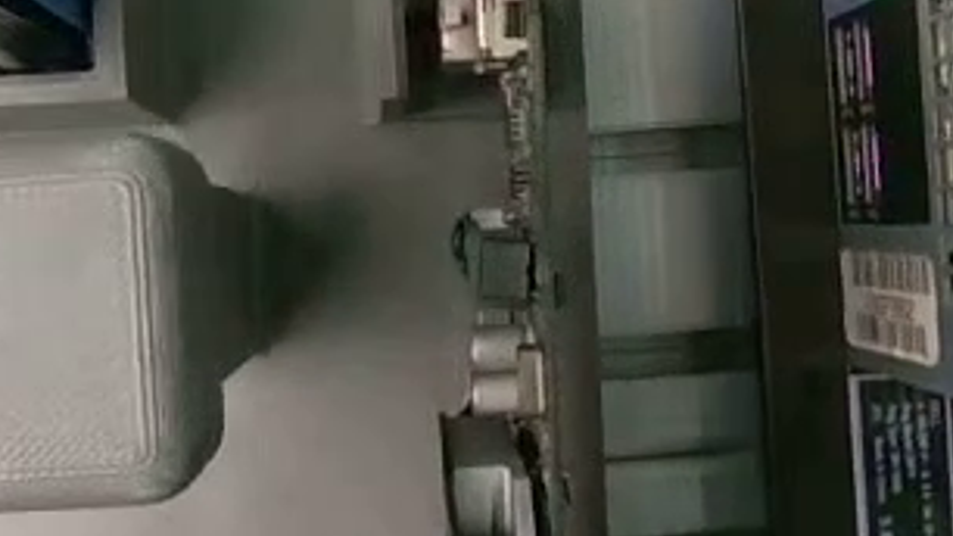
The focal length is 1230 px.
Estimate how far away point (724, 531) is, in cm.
24.1
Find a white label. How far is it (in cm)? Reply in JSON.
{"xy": [886, 285], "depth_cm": 20.5}
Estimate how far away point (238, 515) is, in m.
0.23
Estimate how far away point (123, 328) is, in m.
0.09
